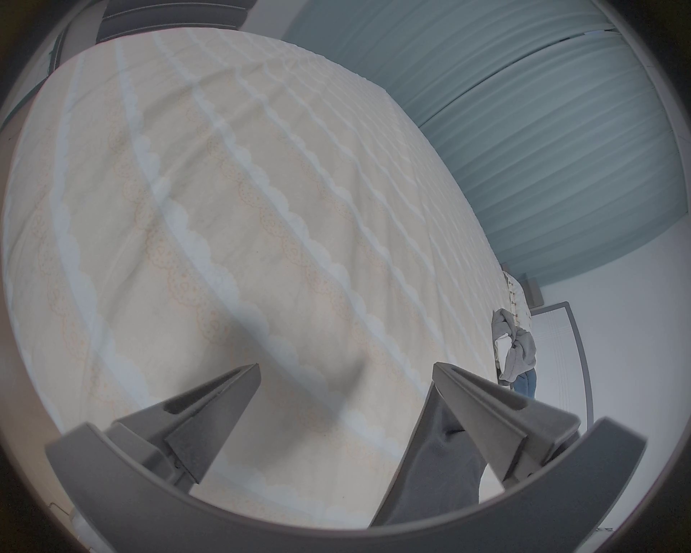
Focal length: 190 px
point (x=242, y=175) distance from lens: 130 mm
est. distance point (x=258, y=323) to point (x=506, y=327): 665 mm
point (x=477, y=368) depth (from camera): 311 mm
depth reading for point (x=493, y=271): 777 mm
